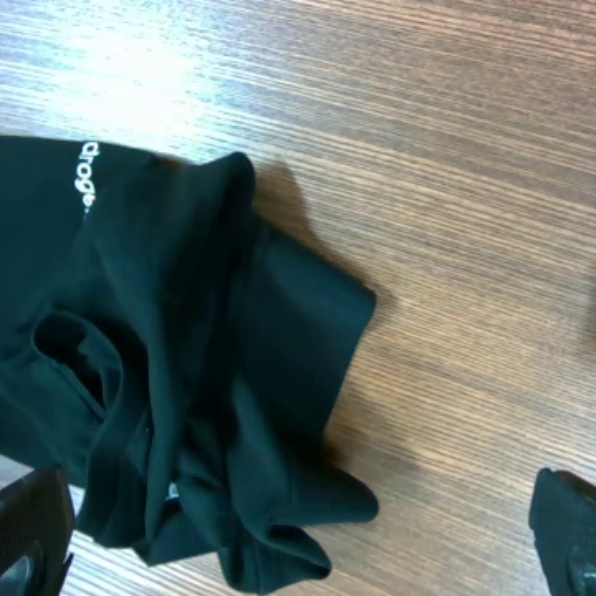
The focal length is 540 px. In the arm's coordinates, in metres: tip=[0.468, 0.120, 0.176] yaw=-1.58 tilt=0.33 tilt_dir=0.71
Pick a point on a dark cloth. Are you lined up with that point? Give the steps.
Dark cloth: pixel (55, 295)
Going straight down, the gripper lands at: (394, 299)
Offset right in the image ≈ -0.192 m
Offset up in the image ≈ -0.005 m
Image right, in the arm's axes = (cos(yaw), sin(yaw)) = (cos(-1.58), sin(-1.58)) = (-0.009, -1.000)
Image up, in the arm's axes = (-sin(yaw), cos(yaw)) = (1.000, -0.009)
Move = offset right × image right + offset up × image up = -0.192 × (-0.009, -1.000) + (-0.005) × (1.000, -0.009) = (-0.003, 0.192) m
Target = tip + move = (0.468, 0.120) + (-0.003, 0.192) = (0.465, 0.312) m
Length of the move = √((-0.003)² + 0.192²) = 0.192 m
Lined up (within 0.02 m)? 0.192 ≥ 0.02, so no
